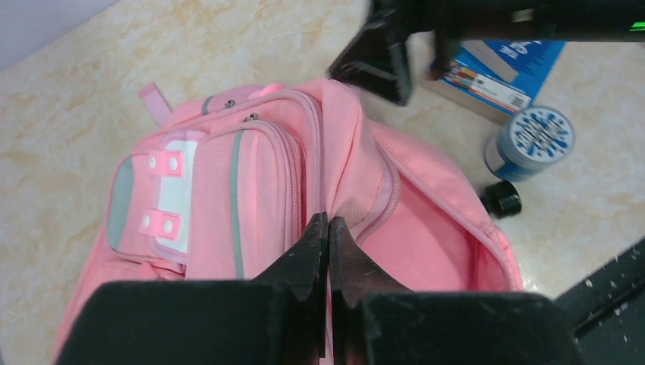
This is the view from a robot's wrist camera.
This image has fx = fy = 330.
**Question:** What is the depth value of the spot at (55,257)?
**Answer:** 42.8 cm.

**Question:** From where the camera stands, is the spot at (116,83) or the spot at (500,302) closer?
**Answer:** The spot at (500,302).

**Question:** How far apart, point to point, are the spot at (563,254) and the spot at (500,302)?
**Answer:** 41.3 cm.

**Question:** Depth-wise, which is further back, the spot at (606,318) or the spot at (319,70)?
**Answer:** The spot at (319,70).

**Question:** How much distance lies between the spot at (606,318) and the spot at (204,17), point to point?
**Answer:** 64.4 cm.

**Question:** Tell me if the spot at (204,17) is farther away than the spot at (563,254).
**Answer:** Yes.

